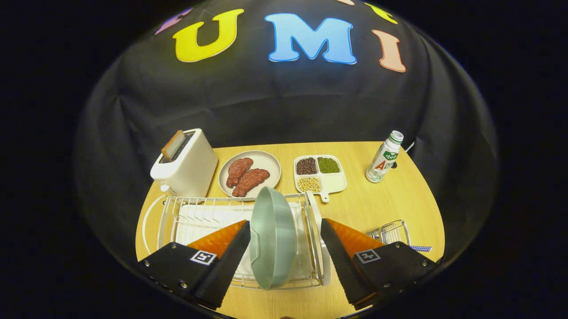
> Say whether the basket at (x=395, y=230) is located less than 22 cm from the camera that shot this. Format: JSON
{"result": false}
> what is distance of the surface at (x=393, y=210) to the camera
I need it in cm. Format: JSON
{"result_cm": 33.7}
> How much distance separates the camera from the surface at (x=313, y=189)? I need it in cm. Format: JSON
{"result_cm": 40.0}
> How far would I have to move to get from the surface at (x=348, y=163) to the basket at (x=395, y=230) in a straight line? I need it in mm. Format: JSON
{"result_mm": 314}
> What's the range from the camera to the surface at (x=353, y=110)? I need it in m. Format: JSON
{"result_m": 0.569}
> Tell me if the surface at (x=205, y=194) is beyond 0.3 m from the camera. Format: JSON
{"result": true}
